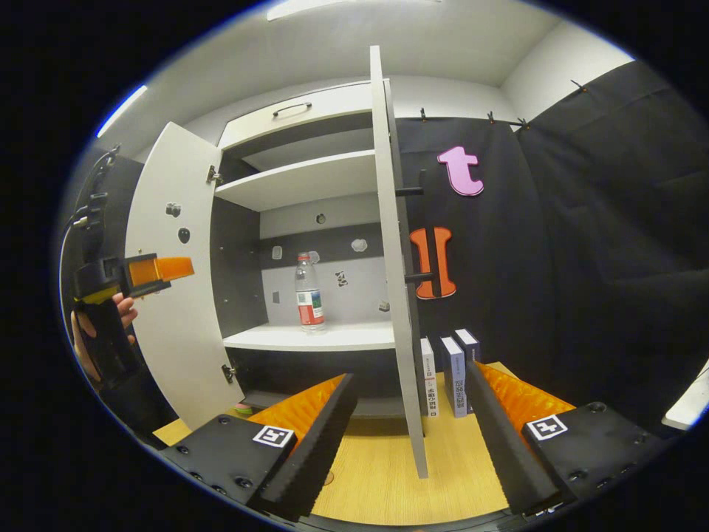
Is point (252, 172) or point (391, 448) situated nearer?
point (391, 448)

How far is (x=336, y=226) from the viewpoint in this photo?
0.836 metres

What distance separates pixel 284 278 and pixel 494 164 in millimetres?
1081

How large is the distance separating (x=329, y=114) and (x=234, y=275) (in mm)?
603

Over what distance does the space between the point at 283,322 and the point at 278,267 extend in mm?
236

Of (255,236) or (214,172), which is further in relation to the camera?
(255,236)

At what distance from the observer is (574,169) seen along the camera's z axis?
0.588 m

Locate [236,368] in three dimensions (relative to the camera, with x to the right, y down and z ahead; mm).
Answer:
(-384, 346, 608)

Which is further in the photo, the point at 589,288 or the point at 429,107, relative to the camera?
the point at 429,107

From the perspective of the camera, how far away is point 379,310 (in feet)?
2.608

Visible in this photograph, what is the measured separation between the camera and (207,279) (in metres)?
0.561

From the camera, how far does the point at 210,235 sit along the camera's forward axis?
58.3 cm

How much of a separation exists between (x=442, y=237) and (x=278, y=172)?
0.672 meters

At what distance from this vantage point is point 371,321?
0.735m

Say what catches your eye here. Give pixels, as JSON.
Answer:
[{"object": "wooden table", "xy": [386, 480]}]

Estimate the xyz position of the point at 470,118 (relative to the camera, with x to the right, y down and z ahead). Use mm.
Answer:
(570, -923, 927)

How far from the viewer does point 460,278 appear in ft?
2.891

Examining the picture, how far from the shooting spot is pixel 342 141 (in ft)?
2.178
